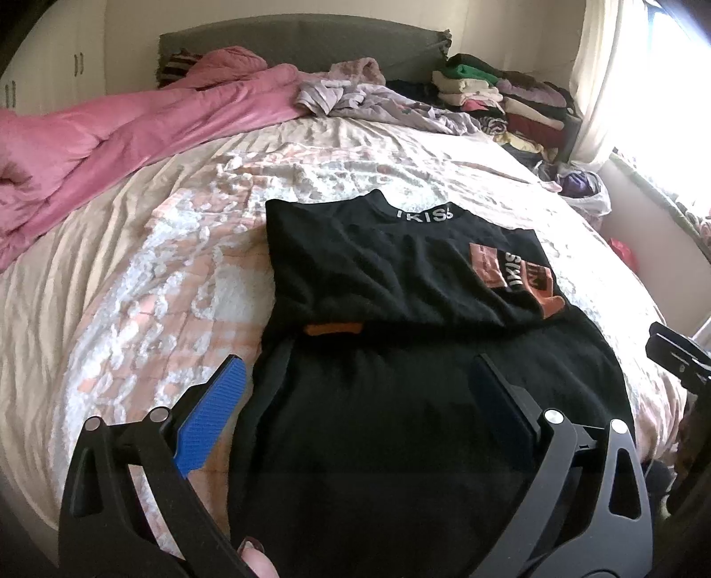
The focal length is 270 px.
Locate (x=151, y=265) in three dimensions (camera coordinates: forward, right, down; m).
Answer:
(0.258, -0.239, -0.023)

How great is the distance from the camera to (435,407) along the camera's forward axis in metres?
0.178

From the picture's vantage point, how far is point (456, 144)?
2.550 ft

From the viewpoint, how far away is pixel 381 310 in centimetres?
22.3

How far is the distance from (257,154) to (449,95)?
4.948 ft

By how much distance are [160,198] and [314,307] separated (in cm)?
39.9

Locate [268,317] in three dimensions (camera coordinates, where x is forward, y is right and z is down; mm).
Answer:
(241, -78, 30)

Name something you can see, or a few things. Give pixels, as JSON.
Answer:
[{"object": "pink duvet", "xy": [111, 147]}]

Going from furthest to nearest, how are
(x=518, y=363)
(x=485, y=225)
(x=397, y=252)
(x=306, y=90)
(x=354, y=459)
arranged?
1. (x=306, y=90)
2. (x=485, y=225)
3. (x=397, y=252)
4. (x=518, y=363)
5. (x=354, y=459)

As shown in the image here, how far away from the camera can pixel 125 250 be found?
278mm

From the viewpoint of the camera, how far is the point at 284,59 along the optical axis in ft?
4.158

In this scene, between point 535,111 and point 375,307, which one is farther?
point 535,111

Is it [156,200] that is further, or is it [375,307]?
[156,200]

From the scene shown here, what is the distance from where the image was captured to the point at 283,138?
2.057 feet

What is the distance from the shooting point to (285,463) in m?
0.139

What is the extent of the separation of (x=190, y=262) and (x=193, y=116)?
62.2cm

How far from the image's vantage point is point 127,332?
198 millimetres

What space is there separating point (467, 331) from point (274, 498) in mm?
208
